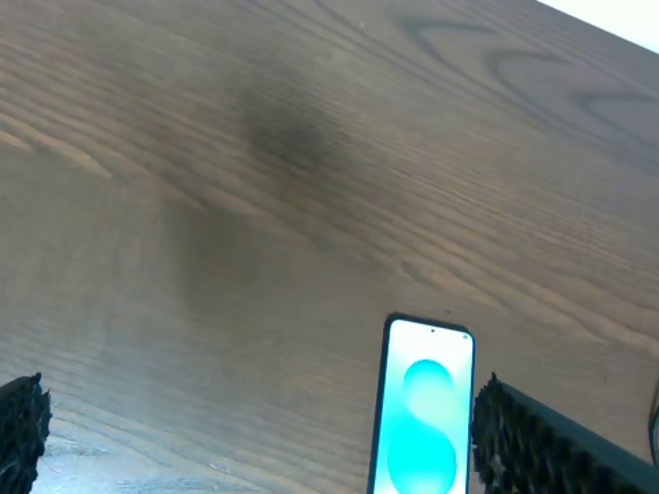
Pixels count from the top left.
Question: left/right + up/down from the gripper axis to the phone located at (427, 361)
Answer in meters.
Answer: right by 0.13 m, then down by 0.16 m

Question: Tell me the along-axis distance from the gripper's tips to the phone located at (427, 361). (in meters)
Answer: 0.20 m

